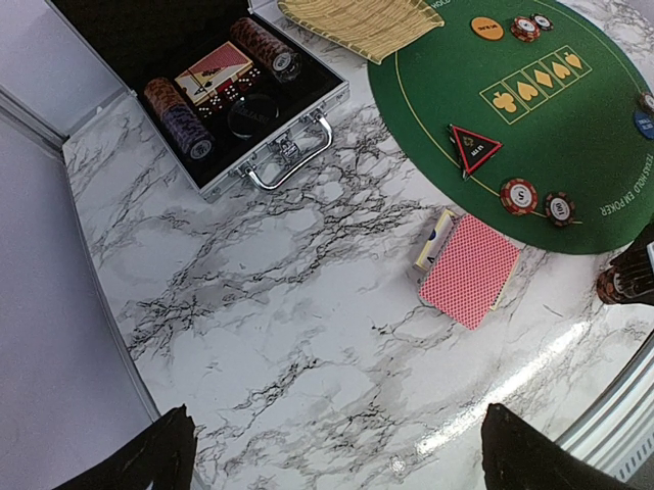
**Question:** Suppose the robot wants the dark triangular marker seen at column 477, row 148 to leave its view as fast as possible. Should it rotate the camera left or right?
**Answer:** Left

**Question:** If the gripper swept sideways toward the chip seen at column 518, row 196, which of its sides, left or right, would the gripper reach last, as seen from the camera?
**Answer:** Right

